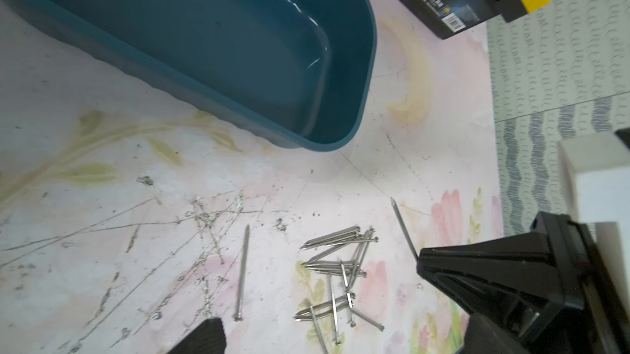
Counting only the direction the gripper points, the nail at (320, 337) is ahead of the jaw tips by 11.1 centimetres.
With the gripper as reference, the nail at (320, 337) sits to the left.
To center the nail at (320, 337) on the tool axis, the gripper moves 2.5 centimetres left and 16.5 centimetres down.
